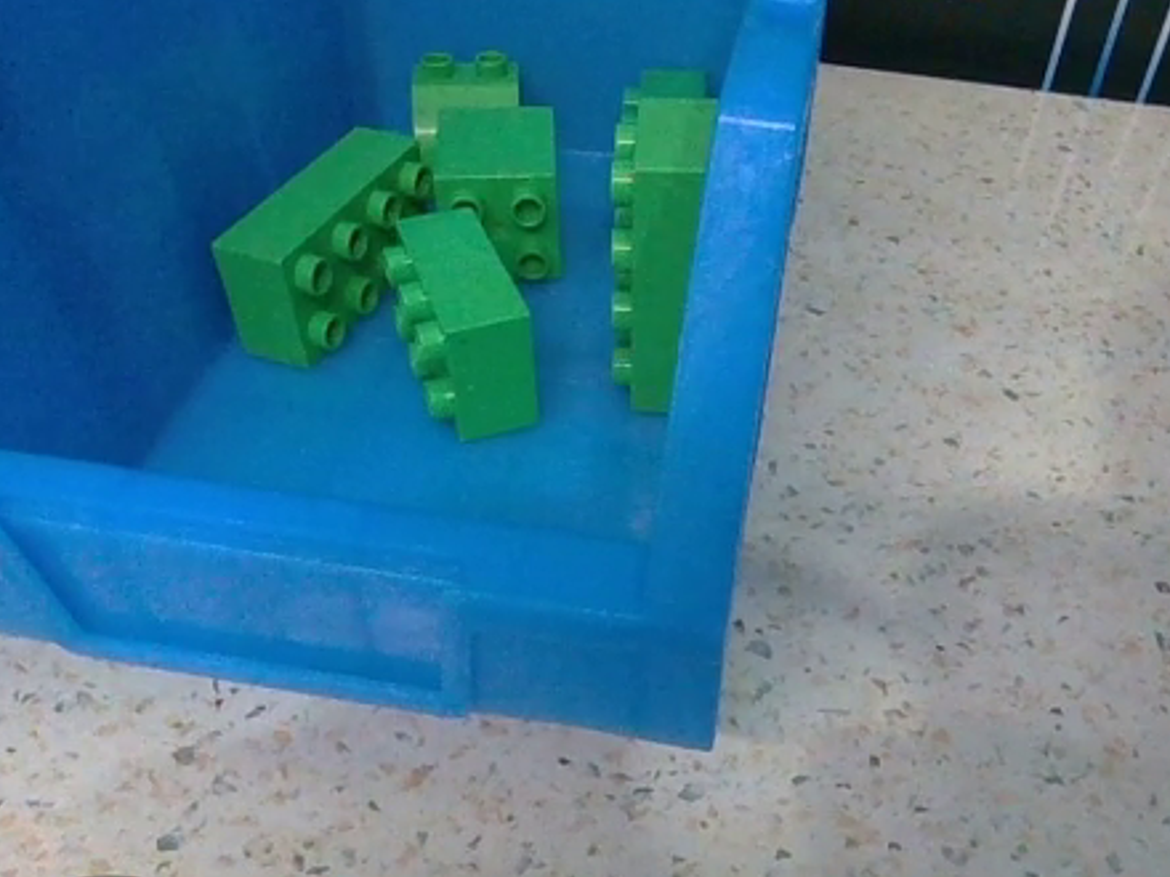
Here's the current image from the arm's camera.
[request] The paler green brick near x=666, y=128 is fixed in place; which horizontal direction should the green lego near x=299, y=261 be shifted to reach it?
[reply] right
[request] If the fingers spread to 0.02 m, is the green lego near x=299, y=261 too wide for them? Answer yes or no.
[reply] yes
